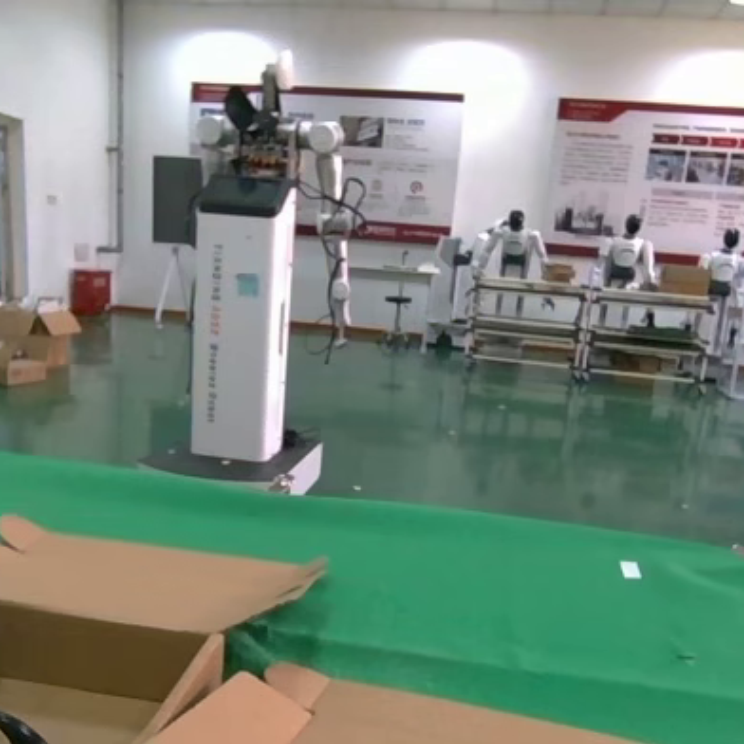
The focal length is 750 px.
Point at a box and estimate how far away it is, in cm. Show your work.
Pixel: (680, 279)
Edges: (660, 277), (708, 283)
Size in the image = sqrt((708 - 660)^2 + (283 - 277)^2) = 48 px
Actual size: about 37.5 cm
Distance from the camera = focal length * actual size / size in the image = 750 * 37.5 / 48 = 585.9 cm
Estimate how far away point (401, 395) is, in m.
5.019
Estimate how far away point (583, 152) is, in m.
6.388
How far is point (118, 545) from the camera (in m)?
0.670
